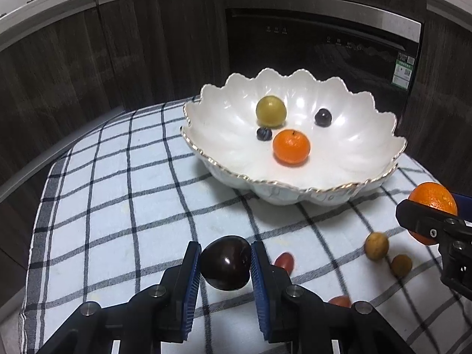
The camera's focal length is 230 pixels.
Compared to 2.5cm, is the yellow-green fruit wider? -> yes
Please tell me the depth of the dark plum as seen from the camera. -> 10.3cm
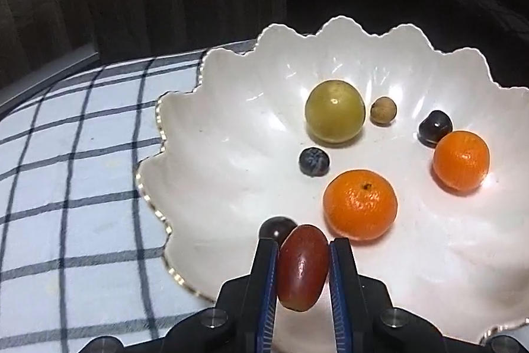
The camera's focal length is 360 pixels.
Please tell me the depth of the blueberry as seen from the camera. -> 26.6cm
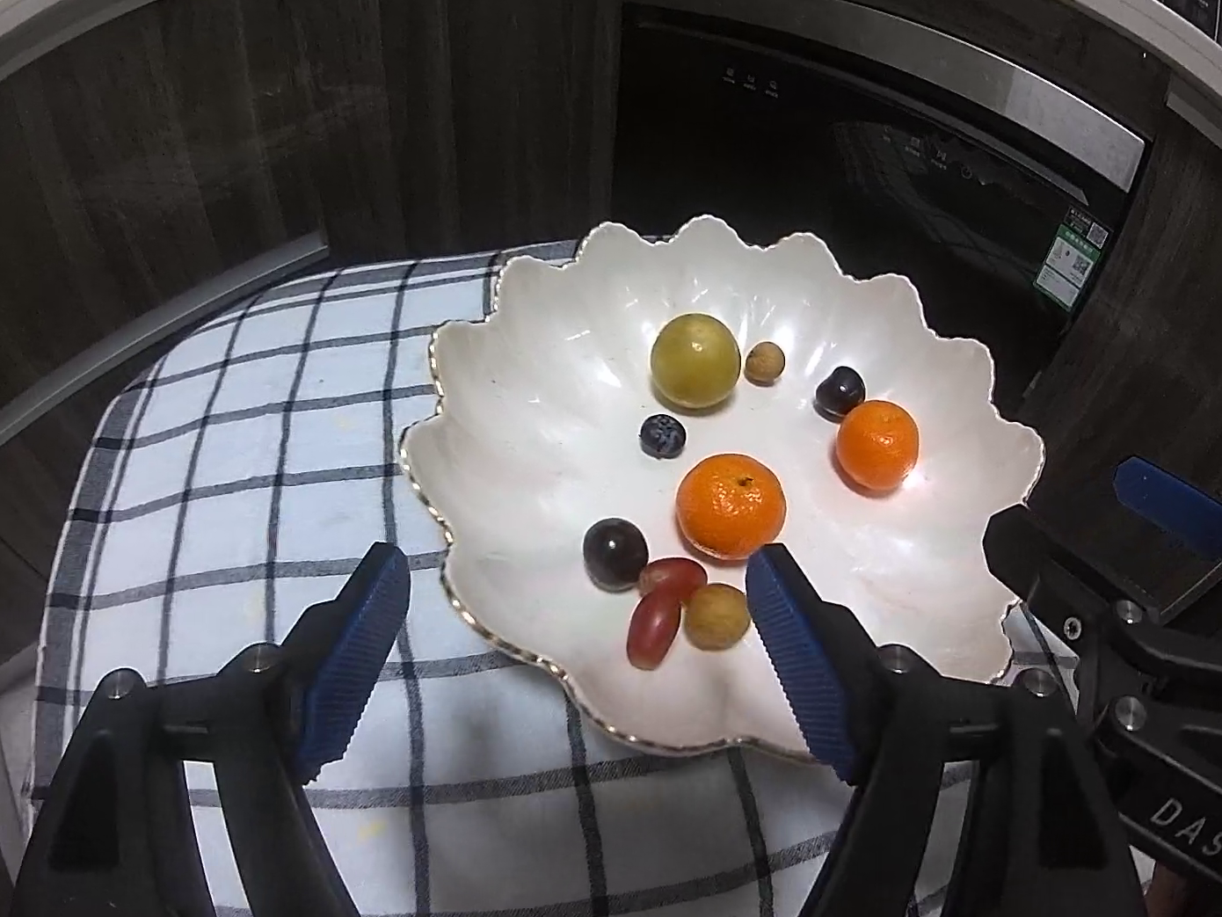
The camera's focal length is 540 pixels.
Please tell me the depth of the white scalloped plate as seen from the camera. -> 28.3cm
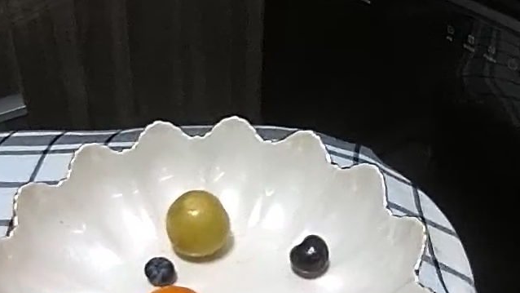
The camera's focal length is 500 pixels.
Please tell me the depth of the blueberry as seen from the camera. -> 35.1cm
